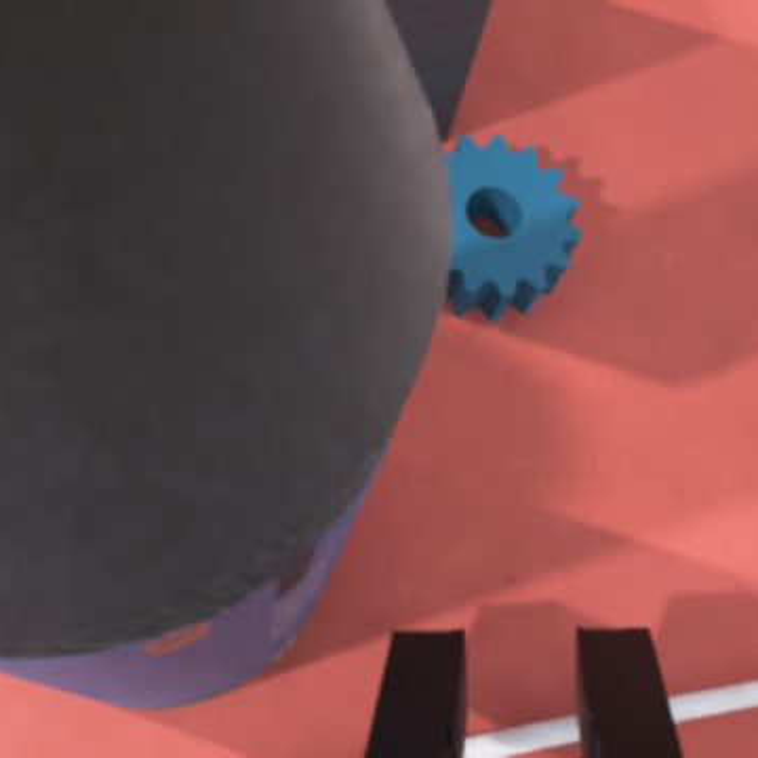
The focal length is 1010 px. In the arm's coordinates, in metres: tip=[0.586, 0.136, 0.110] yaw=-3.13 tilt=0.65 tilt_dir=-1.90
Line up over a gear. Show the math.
Gear: at (510, 207)
Spot straight below the gripper: (496, 676)
Offset right in the picture ≈ 0.002 m
Offset up in the picture ≈ 0.087 m
Picture right, in the arm's axes = (cos(yaw), sin(yaw)) = (cos(-3.13), sin(-3.13)) = (-1.000, -0.012)
Picture up, in the arm's axes = (-sin(yaw), cos(yaw)) = (0.012, -1.000)
Move = offset right × picture right + offset up × picture up = 0.002 × (-1.000, -0.012) + 0.087 × (0.012, -1.000) = (-0.001, -0.087) m
Target = tip + move = (0.586, 0.136) + (-0.001, -0.087) = (0.585, 0.049) m
Length of the move = √((-0.001)² + (-0.087)²) = 0.087 m
Already lined up (within 0.02 m)? 0.087 ≥ 0.02, so no
